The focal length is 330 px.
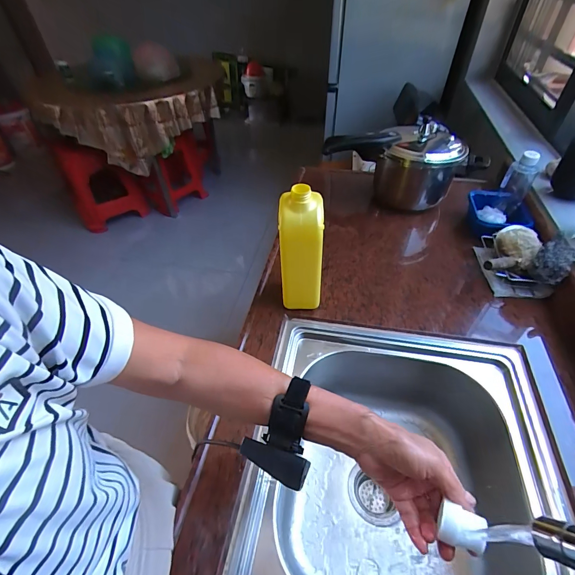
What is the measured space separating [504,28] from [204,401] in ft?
5.693

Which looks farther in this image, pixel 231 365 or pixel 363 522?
pixel 363 522

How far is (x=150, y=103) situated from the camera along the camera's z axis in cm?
170.8

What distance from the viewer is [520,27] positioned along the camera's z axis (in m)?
1.181

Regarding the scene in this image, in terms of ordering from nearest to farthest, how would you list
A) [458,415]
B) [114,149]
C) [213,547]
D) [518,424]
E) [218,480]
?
[213,547]
[218,480]
[518,424]
[458,415]
[114,149]

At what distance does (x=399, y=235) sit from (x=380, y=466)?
23.62 inches

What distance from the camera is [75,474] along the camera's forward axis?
22.8 centimetres

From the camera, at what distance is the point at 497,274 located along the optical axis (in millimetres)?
657

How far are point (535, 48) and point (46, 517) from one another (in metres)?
1.776

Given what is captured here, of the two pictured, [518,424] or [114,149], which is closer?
[518,424]

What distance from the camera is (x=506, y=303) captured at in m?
0.634

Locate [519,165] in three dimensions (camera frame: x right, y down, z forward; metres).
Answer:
(0.501, -0.263, 0.693)

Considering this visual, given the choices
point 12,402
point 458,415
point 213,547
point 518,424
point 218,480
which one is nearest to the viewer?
point 12,402

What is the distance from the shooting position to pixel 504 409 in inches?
21.91

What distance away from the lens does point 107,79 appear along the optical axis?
2.098m

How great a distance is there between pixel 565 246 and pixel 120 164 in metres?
2.148

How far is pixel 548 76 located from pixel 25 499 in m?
1.749

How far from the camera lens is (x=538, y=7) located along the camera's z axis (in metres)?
1.101

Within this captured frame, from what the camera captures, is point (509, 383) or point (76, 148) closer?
point (509, 383)

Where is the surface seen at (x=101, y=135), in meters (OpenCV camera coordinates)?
(-1.037, -0.850, 1.841)

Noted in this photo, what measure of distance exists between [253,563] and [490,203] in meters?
0.862

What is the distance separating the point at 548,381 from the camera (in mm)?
551

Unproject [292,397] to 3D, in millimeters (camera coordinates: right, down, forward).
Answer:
(6, 109, 324)
